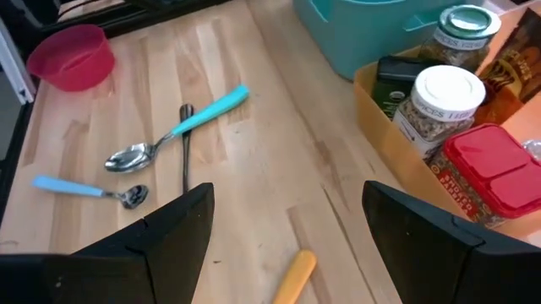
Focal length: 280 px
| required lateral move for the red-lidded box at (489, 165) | right |
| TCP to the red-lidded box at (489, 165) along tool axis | 7.5 centimetres |
